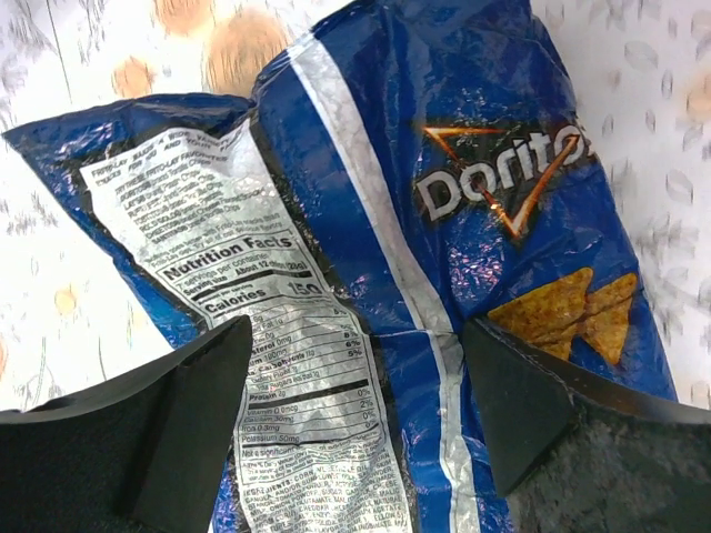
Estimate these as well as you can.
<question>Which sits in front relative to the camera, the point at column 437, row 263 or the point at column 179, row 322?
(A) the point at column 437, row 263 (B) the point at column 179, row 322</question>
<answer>(A) the point at column 437, row 263</answer>
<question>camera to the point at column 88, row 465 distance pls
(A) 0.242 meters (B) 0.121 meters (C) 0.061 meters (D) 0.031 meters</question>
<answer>(C) 0.061 meters</answer>
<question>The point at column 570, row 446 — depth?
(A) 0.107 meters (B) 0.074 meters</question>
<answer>(B) 0.074 meters</answer>
